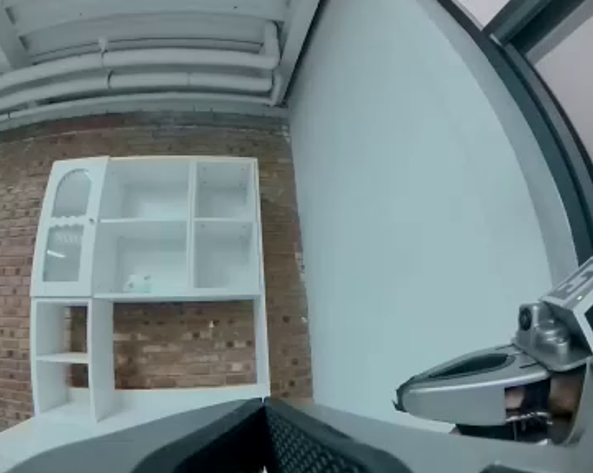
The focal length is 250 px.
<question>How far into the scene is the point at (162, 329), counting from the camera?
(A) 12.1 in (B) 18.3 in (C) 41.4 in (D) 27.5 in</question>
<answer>(C) 41.4 in</answer>
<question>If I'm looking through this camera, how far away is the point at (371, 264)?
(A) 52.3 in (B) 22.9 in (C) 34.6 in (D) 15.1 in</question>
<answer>(C) 34.6 in</answer>
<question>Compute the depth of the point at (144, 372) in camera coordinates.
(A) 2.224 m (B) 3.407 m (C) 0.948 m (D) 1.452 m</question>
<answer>(C) 0.948 m</answer>
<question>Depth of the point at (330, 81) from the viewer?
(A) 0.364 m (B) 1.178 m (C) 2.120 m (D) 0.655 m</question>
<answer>(B) 1.178 m</answer>
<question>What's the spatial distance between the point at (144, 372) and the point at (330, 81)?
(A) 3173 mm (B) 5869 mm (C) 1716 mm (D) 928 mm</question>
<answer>(C) 1716 mm</answer>
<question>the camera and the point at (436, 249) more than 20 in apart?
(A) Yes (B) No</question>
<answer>(A) Yes</answer>
